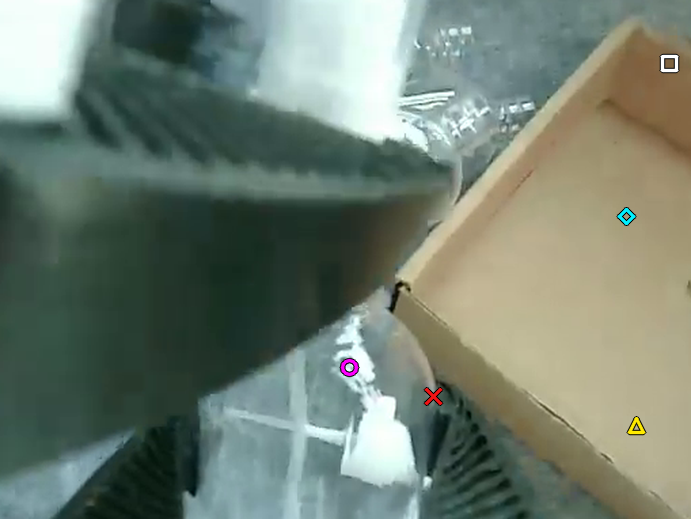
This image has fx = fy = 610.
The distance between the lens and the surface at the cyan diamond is 25.2 centimeters.
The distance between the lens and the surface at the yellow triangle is 21.3 centimeters.
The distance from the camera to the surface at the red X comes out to 11.5 centimeters.
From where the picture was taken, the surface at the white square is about 24.4 centimeters away.
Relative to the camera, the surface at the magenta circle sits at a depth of 10.6 centimeters.
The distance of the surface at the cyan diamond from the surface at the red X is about 17.3 centimeters.
